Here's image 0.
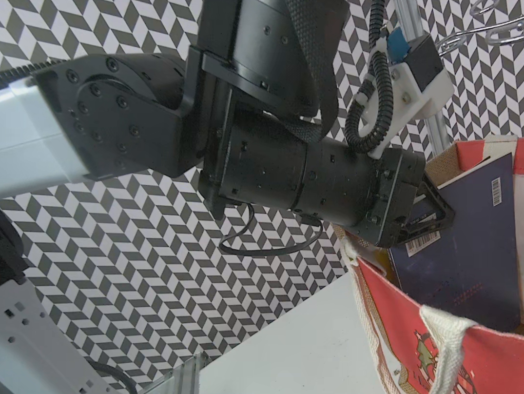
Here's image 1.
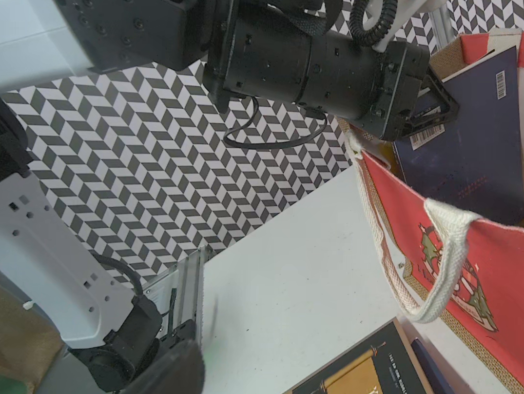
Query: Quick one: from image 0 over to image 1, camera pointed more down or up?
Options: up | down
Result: down
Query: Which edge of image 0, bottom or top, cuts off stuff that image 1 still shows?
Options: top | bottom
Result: bottom
